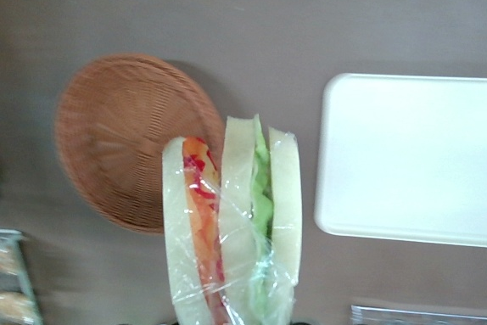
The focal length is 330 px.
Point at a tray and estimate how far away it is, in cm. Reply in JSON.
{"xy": [433, 158], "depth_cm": 51.8}
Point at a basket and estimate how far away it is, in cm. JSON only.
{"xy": [119, 141], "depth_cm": 56.9}
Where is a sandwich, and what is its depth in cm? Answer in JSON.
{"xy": [229, 243], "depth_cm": 11.9}
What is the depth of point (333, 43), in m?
0.481
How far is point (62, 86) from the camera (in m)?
0.562
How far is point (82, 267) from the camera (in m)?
0.700
